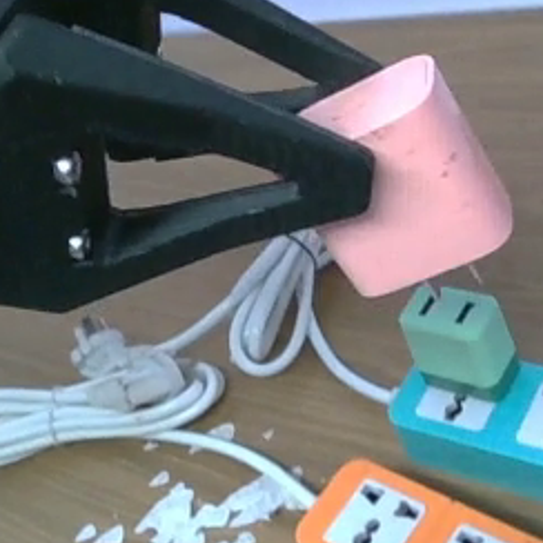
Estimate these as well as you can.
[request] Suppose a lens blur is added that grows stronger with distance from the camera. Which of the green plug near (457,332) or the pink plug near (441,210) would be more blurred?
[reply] The green plug
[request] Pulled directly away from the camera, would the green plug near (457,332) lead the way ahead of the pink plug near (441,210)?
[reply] Yes
